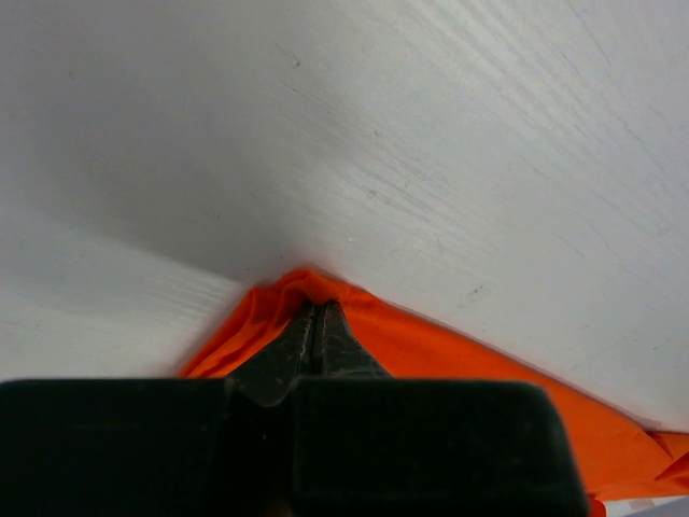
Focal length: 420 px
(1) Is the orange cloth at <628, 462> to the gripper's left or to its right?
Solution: right
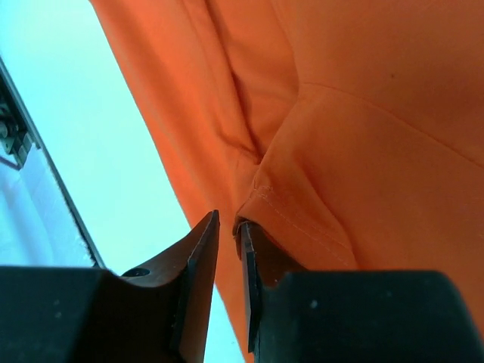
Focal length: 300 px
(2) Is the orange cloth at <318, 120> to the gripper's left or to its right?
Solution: right
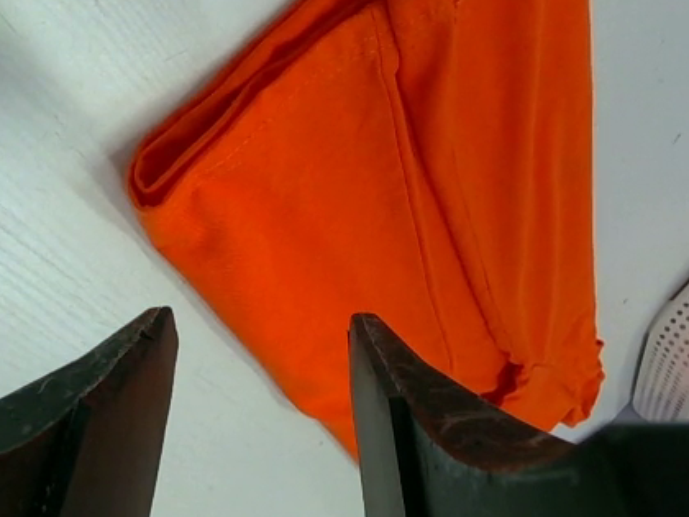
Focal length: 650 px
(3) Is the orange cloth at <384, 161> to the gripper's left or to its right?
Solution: right
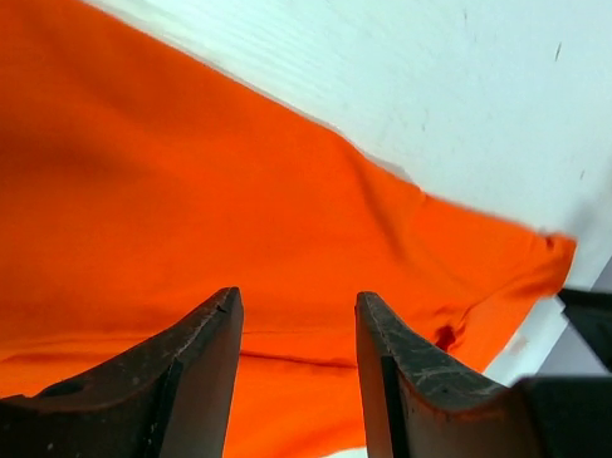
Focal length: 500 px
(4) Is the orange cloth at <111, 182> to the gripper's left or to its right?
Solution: left
